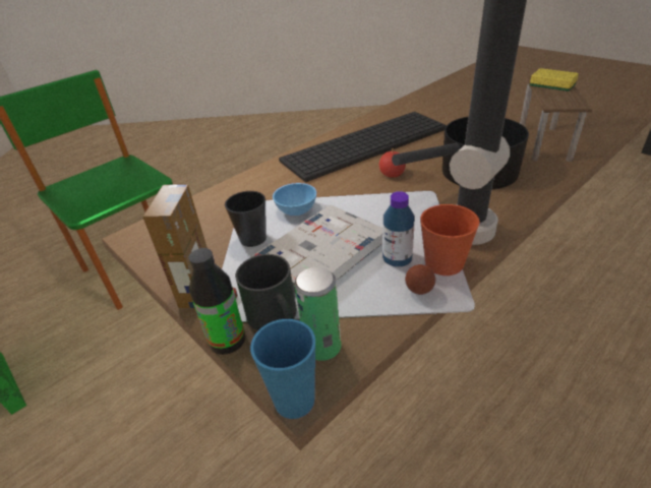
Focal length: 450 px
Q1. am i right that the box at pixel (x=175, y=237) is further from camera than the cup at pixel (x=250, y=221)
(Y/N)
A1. N

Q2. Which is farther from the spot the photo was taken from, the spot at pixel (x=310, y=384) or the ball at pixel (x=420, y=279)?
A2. The ball at pixel (x=420, y=279)

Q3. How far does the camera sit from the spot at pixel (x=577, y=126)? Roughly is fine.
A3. 96cm

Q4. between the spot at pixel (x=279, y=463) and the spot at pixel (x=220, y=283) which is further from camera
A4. The spot at pixel (x=279, y=463)

